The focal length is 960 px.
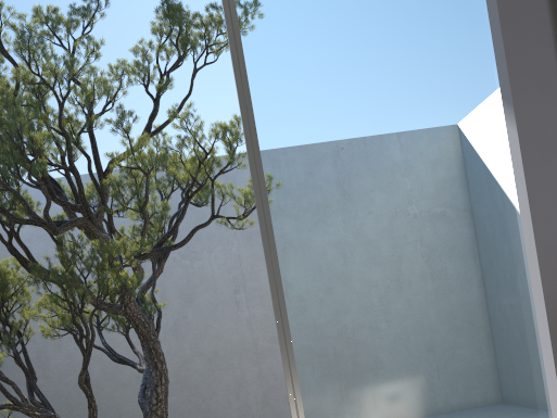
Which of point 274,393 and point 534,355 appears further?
point 274,393

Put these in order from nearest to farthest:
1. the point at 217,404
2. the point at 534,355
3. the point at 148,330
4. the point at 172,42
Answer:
the point at 534,355 → the point at 172,42 → the point at 148,330 → the point at 217,404

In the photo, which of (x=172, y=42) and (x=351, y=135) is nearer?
(x=351, y=135)

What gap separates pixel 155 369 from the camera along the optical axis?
237 inches

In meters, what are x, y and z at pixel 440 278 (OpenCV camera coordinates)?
(0.56, 0.24, 3.28)

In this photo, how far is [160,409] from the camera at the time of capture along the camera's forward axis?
19.4 feet

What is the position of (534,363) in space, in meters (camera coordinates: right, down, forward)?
(0.89, 0.53, 3.26)

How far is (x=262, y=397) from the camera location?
8.94 metres

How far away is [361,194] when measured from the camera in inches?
130

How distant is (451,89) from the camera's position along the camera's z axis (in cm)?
338

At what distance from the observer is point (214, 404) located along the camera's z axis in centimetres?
890

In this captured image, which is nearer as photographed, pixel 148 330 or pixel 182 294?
pixel 148 330

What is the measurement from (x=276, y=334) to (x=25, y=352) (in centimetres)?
315

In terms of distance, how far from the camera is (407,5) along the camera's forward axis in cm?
341

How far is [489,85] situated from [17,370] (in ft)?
21.4

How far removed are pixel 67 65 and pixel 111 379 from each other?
413 cm

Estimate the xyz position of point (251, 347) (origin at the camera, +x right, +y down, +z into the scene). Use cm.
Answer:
(-26, 130, 900)

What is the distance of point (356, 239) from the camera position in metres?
3.27

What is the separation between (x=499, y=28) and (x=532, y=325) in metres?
1.01

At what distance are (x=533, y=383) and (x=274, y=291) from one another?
0.96m

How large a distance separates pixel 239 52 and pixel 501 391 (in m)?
1.45

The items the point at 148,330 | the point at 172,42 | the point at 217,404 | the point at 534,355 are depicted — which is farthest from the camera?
the point at 217,404

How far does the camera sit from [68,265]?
18.5 feet
